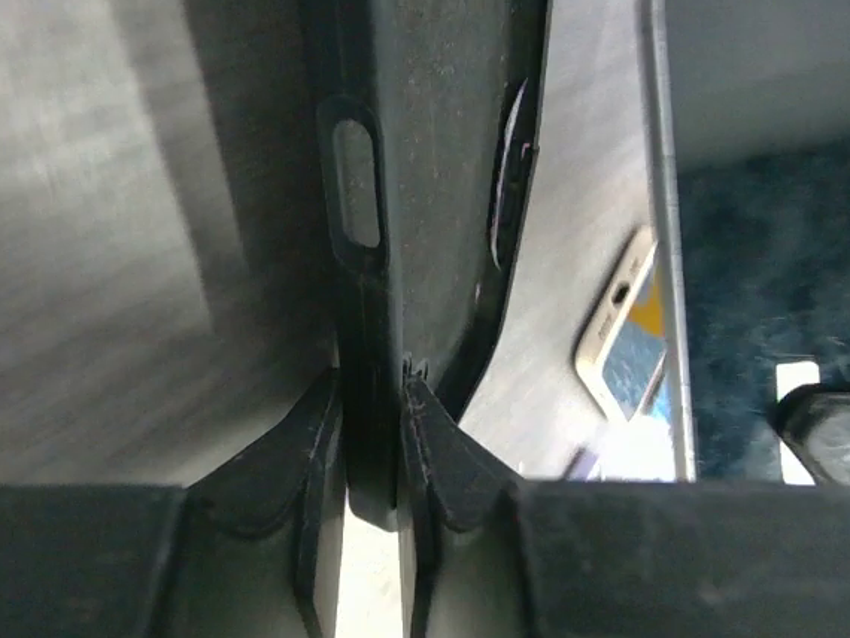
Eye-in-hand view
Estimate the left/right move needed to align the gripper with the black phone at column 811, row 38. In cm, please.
It comes to 9 cm right.
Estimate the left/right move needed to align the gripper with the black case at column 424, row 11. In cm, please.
It comes to 1 cm right.
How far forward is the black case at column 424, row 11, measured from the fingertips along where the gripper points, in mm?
25 mm more.
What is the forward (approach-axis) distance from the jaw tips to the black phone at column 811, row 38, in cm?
The black phone at column 811, row 38 is 4 cm ahead.
